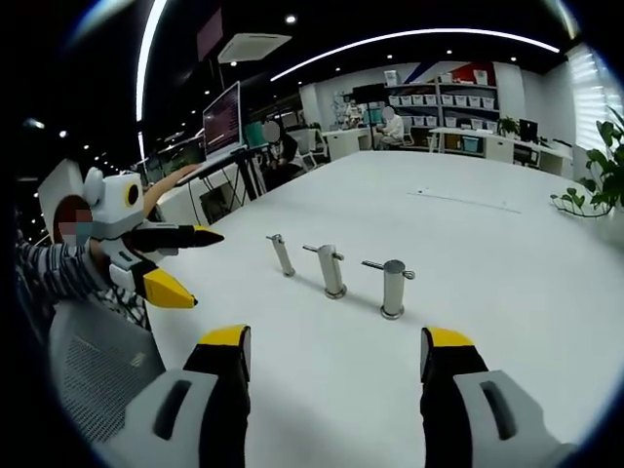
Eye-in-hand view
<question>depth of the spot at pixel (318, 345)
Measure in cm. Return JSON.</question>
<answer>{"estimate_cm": 18.7}</answer>
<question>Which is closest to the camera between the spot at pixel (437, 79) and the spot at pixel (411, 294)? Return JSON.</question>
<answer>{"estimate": "spot at pixel (411, 294)"}</answer>
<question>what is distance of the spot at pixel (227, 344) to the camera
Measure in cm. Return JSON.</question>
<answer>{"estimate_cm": 7.8}</answer>
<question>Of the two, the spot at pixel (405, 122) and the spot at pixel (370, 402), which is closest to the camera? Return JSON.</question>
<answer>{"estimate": "spot at pixel (370, 402)"}</answer>
